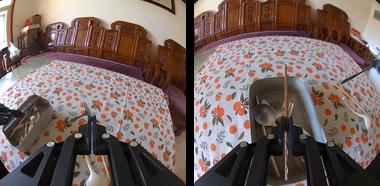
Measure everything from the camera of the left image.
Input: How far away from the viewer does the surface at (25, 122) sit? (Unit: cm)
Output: approximately 24.8 cm
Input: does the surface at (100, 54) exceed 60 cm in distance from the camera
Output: yes
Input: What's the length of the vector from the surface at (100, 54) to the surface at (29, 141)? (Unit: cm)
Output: approximately 129.5 cm
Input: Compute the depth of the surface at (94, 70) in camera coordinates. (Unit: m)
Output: approximately 0.617 m
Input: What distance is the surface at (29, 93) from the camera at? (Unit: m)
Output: approximately 0.383 m
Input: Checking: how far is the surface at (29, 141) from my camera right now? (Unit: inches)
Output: approximately 7.3 in
